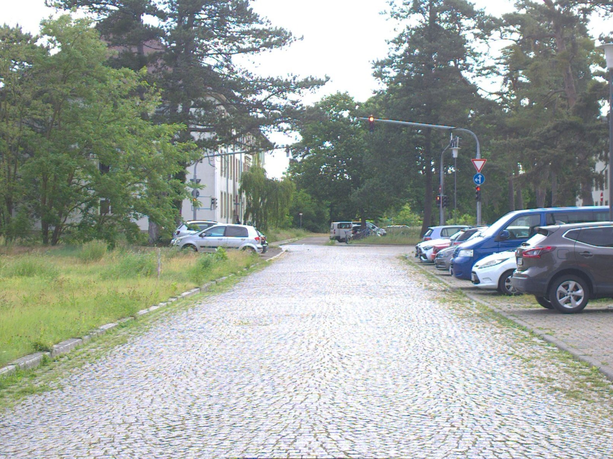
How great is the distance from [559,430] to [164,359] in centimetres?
644

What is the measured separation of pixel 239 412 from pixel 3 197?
42365 mm

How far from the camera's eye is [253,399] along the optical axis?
37.8 feet

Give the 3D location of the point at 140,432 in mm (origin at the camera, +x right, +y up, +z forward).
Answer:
(-1265, -1536, 9993)

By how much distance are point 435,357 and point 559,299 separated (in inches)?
335

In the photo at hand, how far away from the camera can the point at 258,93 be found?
7331 cm

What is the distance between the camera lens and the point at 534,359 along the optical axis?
15603 millimetres

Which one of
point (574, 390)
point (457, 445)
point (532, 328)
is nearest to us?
point (457, 445)

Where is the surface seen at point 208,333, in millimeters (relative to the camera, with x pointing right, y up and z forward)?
(-1391, -1482, 18774)

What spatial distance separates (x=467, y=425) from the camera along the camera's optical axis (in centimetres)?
997

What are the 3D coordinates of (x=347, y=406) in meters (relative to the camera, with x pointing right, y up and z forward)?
(0.34, -1.46, 10.86)

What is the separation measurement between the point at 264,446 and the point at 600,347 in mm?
9009

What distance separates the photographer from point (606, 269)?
22.6 metres

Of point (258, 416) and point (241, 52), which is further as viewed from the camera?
point (241, 52)

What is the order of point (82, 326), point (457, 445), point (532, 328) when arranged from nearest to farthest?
point (457, 445), point (82, 326), point (532, 328)

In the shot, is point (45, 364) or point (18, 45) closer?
point (45, 364)

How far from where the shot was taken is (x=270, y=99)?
249ft

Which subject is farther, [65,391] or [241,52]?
[241,52]

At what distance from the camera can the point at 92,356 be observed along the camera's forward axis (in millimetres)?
16209

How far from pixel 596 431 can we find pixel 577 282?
1312 cm

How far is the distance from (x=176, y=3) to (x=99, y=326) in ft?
206

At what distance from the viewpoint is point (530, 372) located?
13996 millimetres

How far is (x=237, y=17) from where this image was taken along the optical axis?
7369 centimetres
